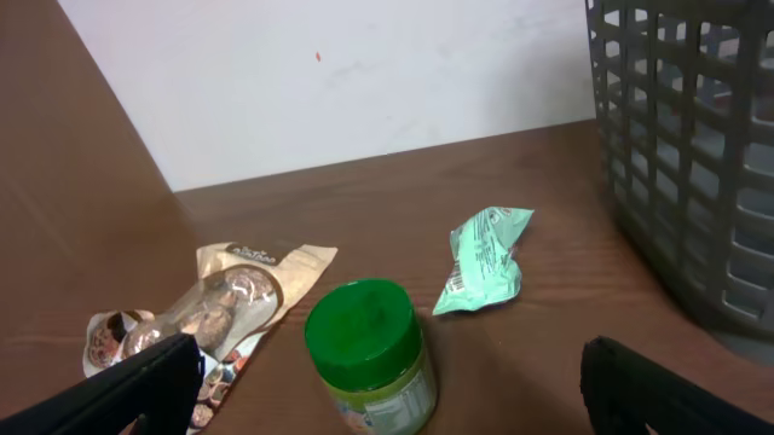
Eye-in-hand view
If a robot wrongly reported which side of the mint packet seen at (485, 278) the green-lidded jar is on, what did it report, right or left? right
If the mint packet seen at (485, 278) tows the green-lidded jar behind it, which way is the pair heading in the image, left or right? right
